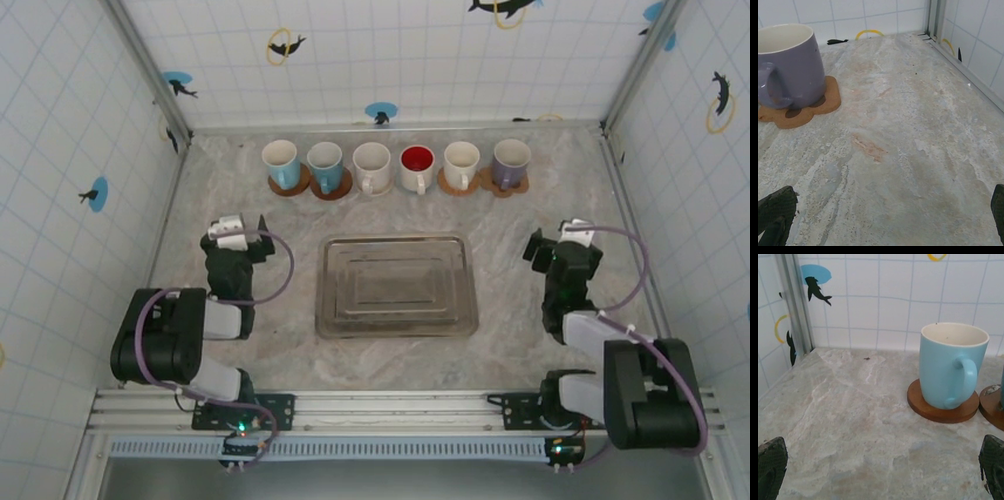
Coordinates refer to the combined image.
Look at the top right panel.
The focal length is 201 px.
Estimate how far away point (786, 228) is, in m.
0.086
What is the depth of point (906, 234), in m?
0.172
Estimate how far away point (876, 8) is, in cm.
45.7
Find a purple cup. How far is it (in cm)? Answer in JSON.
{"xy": [787, 64], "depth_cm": 22.6}
